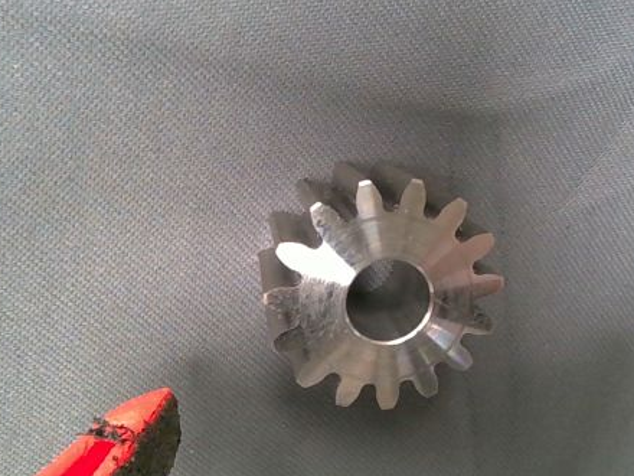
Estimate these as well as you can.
Where along the depth axis is point (270, 106), counting from the camera? Answer in inches. Tell me briefly.
Answer: Close to 4.6 inches.
how far away is point (516, 459) from the camera in this shot
Answer in inches. Tell me briefly.
Answer: About 5.6 inches from the camera.
Need depth of point (104, 253) from the camera. Answer in inches. Answer in a sentence.
Answer: It's 4.7 inches away.
Which is further into the scene, point (391, 293) or point (185, 440)? Answer in a sentence.
Answer: Point (185, 440) is further away.
Tell me the distance from the camera to point (128, 264). Answer in inches. Answer in a sentence.
Answer: That's 4.8 inches.
Depth to point (261, 447), please. Answer in inches. Tell me briefly.
Answer: About 5.3 inches from the camera.
Can you estimate how far point (128, 264) is from point (270, 106)? Answer in inches. Answer in a sentence.
Answer: That's roughly 1.8 inches.
Please estimate how far point (185, 440) lies from point (516, 459). Answer in inches. Tell me briefly.
Answer: Looks like 3.4 inches.
